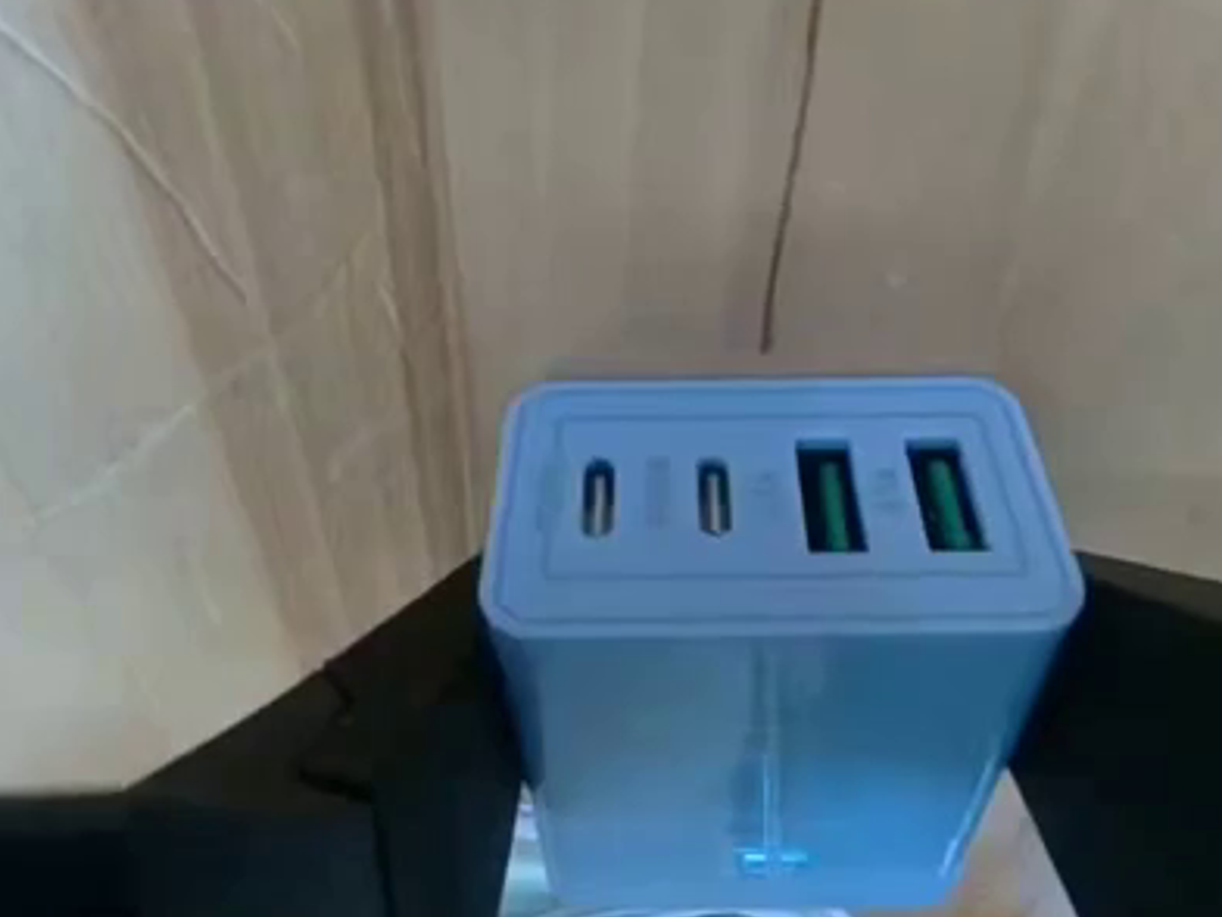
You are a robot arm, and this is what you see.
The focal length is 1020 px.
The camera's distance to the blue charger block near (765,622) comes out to 7.4 centimetres.
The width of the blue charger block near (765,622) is 4.2 centimetres.
